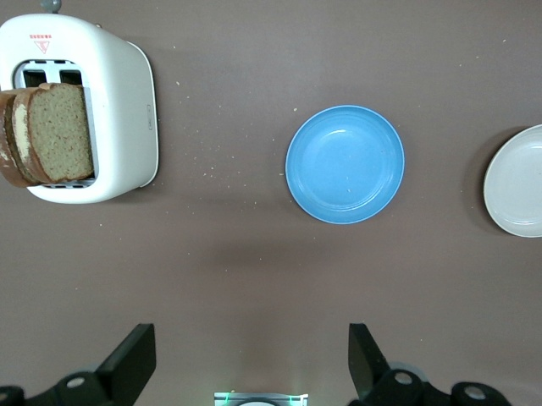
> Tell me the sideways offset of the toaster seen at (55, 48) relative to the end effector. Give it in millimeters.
Left: 239 millimeters.
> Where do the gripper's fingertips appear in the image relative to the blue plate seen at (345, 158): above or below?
Below.
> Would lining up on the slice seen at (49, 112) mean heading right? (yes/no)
No.
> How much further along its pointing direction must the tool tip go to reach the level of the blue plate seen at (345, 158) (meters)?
0.406 meters.
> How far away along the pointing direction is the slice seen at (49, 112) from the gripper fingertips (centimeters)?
19.4 centimeters.
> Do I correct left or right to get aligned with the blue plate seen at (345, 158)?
Right.
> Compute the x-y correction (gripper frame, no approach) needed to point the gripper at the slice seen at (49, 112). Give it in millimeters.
Left: 228 millimeters; up: 146 millimeters.
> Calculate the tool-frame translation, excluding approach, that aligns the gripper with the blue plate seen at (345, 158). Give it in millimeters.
Right: 131 millimeters; up: 109 millimeters.
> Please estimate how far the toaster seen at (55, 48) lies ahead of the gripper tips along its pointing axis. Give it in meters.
0.226 meters.
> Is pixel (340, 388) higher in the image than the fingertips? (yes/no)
No.
